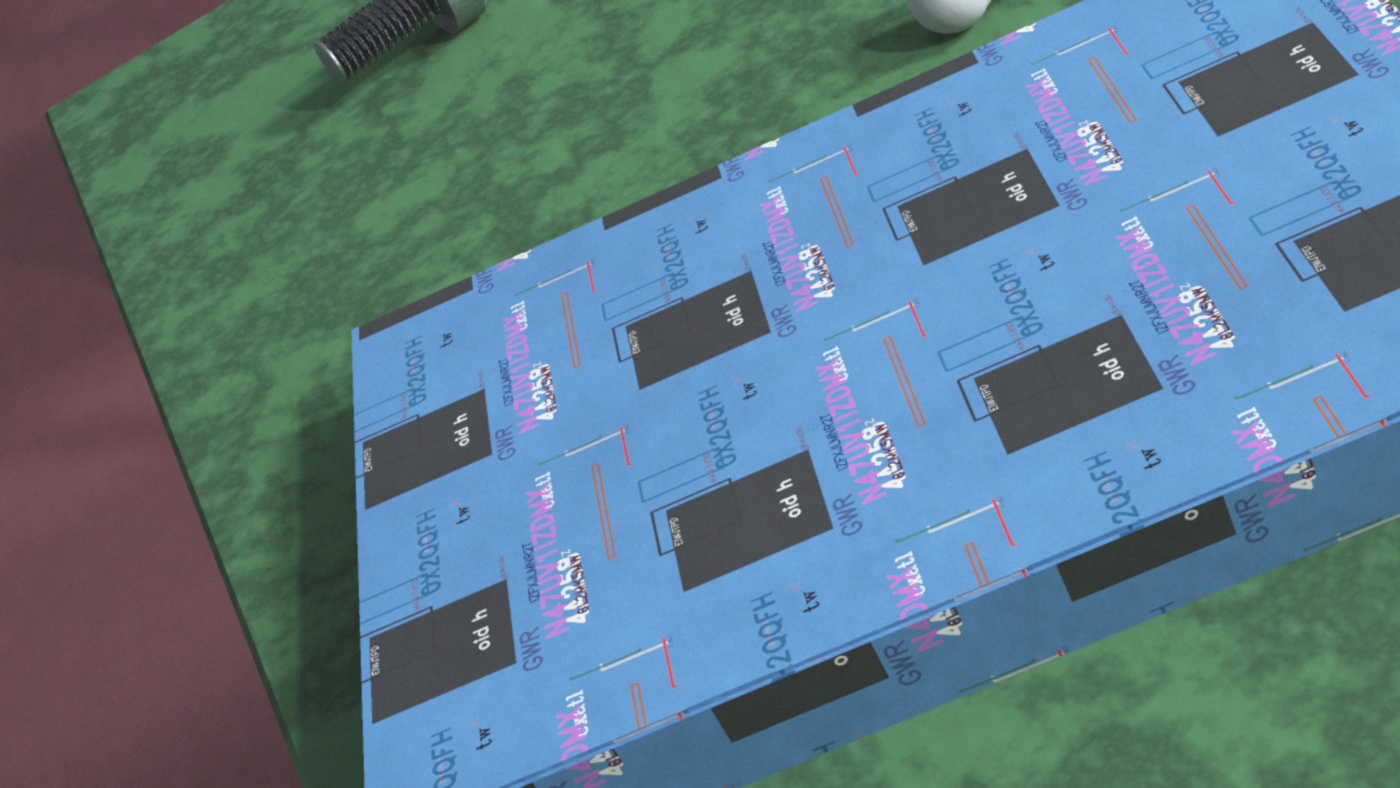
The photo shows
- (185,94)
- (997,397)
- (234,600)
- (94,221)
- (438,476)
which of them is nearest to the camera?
(997,397)

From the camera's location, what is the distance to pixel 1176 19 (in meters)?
0.46

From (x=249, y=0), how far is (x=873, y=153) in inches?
13.63

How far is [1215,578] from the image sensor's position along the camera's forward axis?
361 mm

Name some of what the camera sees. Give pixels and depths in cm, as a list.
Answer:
- bolt (387, 30): 63.2 cm

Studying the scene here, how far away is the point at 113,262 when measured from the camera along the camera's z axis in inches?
24.69

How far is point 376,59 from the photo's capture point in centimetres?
63.6

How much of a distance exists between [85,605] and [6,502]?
0.22 metres

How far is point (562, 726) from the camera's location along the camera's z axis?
0.37 metres

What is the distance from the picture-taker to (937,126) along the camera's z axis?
463 mm

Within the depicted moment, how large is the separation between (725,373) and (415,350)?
0.09 m

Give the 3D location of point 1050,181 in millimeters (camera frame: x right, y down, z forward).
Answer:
(73, -44, 431)

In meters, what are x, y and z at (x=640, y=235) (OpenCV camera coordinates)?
(-0.014, -0.036, 0.479)

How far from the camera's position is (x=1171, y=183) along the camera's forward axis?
41.5 cm

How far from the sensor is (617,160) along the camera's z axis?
1.813 feet

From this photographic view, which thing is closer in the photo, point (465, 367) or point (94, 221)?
point (465, 367)

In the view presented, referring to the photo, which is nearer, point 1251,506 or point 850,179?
point 1251,506

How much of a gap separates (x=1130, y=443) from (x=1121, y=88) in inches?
4.33
